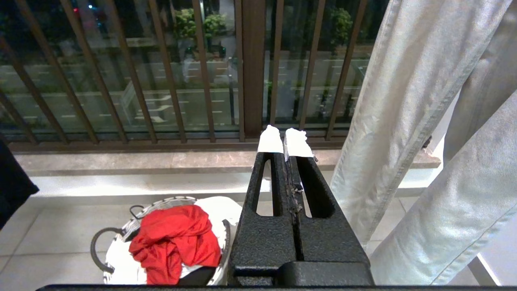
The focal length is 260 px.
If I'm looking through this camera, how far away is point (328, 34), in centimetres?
84.0 centimeters
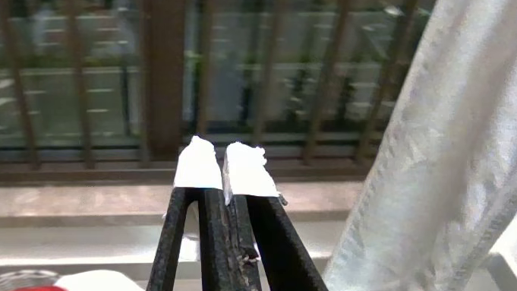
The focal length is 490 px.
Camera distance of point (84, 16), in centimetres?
88.5 centimeters
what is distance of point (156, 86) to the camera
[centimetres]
98.9 centimeters
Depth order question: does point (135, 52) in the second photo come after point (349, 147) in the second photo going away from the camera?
no
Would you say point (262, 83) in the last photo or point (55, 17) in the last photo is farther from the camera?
point (262, 83) in the last photo
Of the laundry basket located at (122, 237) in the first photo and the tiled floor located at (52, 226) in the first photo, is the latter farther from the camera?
yes
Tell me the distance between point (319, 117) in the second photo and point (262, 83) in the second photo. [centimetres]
15.0 centimeters
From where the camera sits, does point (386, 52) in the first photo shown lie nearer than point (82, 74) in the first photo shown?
yes
